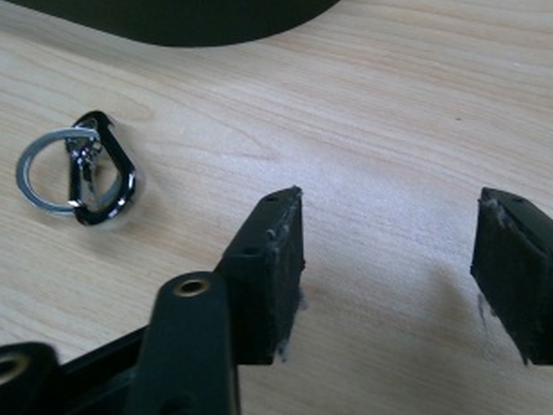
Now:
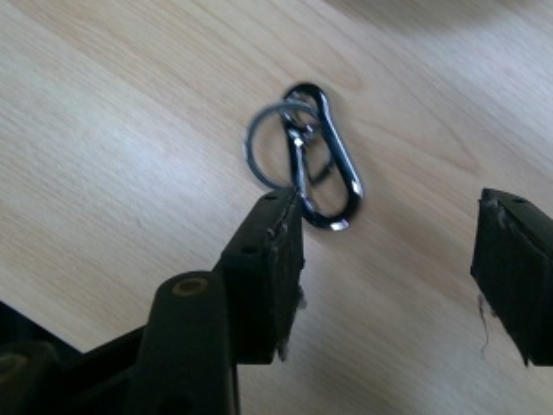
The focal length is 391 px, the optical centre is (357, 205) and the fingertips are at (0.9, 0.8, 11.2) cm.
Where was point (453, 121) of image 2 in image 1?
[244, 125]
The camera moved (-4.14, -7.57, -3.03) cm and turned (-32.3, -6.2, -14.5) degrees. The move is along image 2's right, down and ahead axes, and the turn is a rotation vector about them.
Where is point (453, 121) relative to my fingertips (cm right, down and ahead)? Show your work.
Same point in image 1: (244, 125)
Lens distortion: small
With the camera's turn undone = (244, 125) rotated by (32.3, 6.2, 14.5) degrees = (322, -196)
Shift in y = -196 − 121 = -317 px
Pixels from centre = -196 − 205 = -401 px
Depth = (focal length × move down − pixels from centre × move ahead) ÷ shift = (391 × (-7.57) − (-401) × (-3.03)) ÷ (-317) = (-2959.87 − 1215.03) ÷ (-317) = -4174.9 ÷ (-317) = 13.2 cm
Right of the camera = (x − centre x) × depth ÷ focal length = (453 − 357) × 13.2 ÷ 391 = 3.2 cm
Down from the camera = (y − centre y) × depth ÷ focal length = (121 − 205) × 13.2 ÷ 391 = -2.8 cm
Offset = (right, down, depth) − fingertips = (3.2, -2.8, 13.2) − (0.9, 0.8, 11.2) = (2.3, -3.6, 2.0) cm
Between the fingers? no
